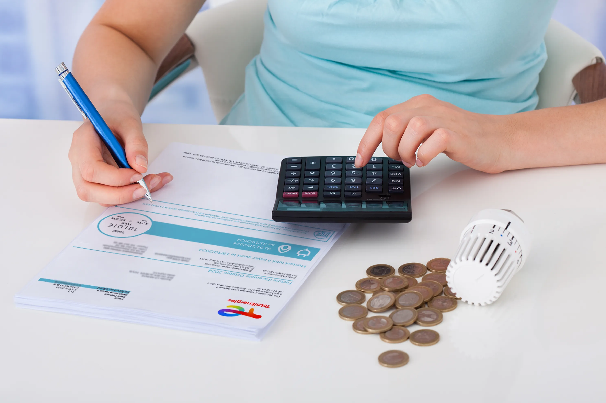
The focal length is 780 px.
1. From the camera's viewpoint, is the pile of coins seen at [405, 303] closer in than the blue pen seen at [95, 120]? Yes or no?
yes
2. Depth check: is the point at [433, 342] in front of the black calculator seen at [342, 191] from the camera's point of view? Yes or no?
yes
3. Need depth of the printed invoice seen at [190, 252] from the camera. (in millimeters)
628 mm
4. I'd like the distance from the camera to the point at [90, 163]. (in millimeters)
686 mm
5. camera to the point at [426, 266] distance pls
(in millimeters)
610 mm
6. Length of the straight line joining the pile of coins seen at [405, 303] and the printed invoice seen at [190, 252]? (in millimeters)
179 mm
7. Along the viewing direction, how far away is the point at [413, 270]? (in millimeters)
605 mm
